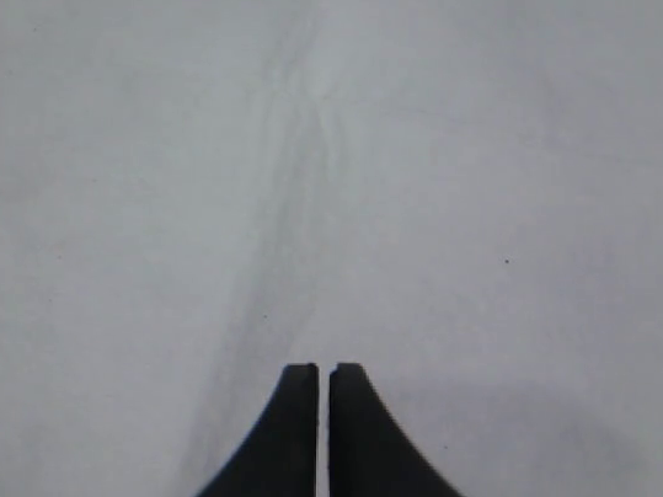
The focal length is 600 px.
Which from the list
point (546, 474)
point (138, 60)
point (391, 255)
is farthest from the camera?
point (138, 60)

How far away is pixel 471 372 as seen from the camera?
216mm

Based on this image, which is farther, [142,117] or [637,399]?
[142,117]

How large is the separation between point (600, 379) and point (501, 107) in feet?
0.46

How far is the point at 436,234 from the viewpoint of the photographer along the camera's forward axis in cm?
24.8

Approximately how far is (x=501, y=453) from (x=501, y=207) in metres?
0.10

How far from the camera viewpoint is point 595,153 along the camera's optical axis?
0.29 metres

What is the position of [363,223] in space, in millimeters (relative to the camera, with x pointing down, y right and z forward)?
(-10, 13, 246)

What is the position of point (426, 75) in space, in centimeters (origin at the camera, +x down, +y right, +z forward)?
(-8.9, 4.9, 30.4)

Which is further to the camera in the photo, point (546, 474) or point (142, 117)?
point (142, 117)

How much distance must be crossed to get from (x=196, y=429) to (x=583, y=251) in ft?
0.55

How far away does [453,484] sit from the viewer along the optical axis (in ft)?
0.64

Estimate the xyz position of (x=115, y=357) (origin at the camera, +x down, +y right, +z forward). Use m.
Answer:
(0.036, -0.072, 0.201)

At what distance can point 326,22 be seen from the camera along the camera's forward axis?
1.042ft

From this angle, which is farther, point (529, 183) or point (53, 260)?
point (529, 183)

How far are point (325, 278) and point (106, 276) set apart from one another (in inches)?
3.14

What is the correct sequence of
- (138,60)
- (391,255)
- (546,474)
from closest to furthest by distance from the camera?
(546,474) < (391,255) < (138,60)

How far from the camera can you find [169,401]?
0.20 m

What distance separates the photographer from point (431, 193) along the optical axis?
10.22 inches

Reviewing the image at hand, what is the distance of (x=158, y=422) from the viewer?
0.19m

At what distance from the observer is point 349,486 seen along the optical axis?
7.5 centimetres

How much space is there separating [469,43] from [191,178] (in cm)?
17.5

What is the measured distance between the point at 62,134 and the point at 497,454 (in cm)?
20.8
